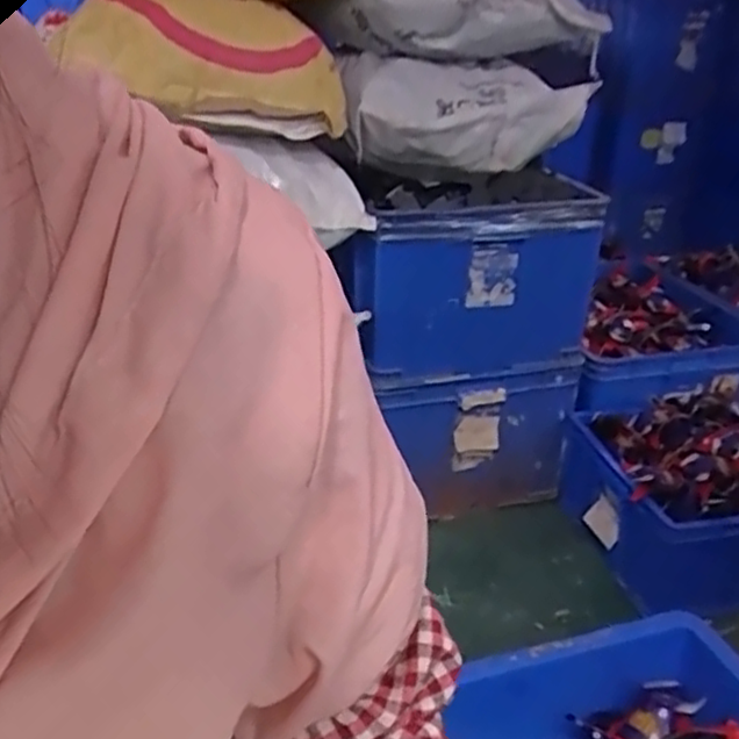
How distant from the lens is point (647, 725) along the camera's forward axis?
71.1 cm

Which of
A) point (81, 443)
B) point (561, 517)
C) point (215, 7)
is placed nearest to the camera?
point (81, 443)

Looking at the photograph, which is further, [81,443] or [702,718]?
[702,718]

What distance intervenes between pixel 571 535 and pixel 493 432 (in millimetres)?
267

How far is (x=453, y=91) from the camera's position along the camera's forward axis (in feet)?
4.065

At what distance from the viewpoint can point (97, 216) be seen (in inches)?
7.17

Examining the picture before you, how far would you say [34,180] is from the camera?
0.175m

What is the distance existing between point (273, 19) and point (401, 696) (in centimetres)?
112.2

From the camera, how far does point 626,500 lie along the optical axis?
1.394 meters

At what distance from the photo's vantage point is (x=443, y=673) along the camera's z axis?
32.9 cm

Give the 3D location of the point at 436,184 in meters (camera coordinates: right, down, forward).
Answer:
(0.111, -0.307, 1.288)

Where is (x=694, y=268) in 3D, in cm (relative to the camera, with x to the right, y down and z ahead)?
(78.9, -24.4, 189.1)

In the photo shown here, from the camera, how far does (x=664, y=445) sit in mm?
1436

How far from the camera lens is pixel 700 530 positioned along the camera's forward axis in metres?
1.310

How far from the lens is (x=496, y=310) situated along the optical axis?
4.740 feet

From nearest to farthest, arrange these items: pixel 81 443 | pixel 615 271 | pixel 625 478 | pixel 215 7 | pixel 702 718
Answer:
pixel 81 443 < pixel 702 718 < pixel 215 7 < pixel 625 478 < pixel 615 271

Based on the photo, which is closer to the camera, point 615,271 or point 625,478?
point 625,478

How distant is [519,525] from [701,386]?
18.52 inches

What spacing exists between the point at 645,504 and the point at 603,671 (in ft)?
1.998

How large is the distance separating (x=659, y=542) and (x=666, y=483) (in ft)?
0.336

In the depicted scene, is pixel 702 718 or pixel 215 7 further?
pixel 215 7

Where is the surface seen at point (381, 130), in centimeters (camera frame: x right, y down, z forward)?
(1.9, -37.0, 120.8)

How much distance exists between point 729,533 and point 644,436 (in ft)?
0.714
